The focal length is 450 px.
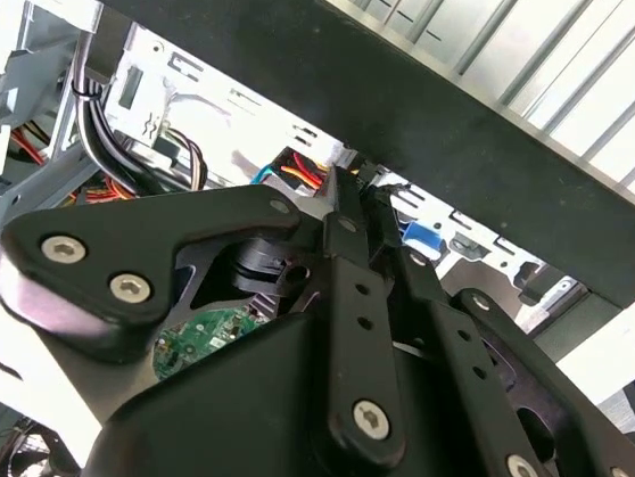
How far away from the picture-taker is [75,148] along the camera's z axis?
25.9 centimetres

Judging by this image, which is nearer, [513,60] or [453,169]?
[453,169]

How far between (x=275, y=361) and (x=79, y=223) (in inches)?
1.60

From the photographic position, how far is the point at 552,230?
167 mm

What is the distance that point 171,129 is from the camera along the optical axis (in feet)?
0.979

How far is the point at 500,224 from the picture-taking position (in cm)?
16.7

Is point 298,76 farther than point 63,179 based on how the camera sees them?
No

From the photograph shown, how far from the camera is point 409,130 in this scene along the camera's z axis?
5.93 inches

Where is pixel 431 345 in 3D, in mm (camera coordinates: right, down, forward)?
(24, 22, 94)

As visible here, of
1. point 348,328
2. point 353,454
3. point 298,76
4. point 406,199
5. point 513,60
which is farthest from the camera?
point 513,60

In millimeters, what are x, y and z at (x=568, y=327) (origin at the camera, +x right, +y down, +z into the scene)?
(107, 38, 191)

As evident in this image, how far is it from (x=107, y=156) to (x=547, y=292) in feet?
0.710

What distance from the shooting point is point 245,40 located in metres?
0.139

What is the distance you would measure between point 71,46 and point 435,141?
262mm

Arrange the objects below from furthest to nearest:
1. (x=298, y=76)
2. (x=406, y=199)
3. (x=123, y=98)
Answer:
(x=123, y=98) > (x=406, y=199) > (x=298, y=76)

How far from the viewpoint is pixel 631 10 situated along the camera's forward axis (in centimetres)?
27.7

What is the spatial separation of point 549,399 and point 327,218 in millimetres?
66

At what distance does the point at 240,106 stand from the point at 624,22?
274 millimetres

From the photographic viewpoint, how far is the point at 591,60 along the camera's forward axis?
0.296 metres

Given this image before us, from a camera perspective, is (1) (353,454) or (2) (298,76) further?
(2) (298,76)

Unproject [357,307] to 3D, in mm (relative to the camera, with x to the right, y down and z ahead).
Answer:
(8, 13, 86)

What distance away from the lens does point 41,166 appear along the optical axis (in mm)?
226

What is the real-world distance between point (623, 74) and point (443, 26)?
129mm
